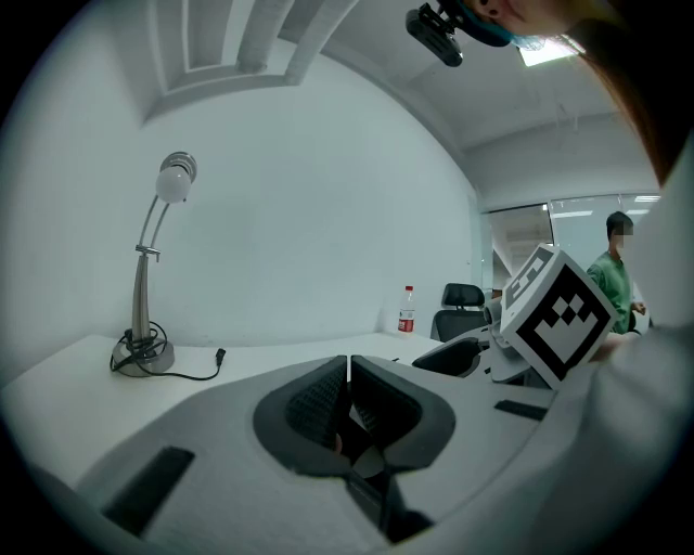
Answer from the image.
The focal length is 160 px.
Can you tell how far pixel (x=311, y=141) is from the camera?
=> Approximately 54.4 centimetres.
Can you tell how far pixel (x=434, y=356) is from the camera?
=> Approximately 17.8 centimetres.
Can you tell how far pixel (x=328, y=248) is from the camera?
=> Approximately 59.1 centimetres.
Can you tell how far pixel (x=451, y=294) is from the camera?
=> Approximately 109.4 centimetres.
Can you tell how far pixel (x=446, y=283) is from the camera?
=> Approximately 112.0 centimetres.
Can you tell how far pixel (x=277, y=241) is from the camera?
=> Approximately 49.4 centimetres.
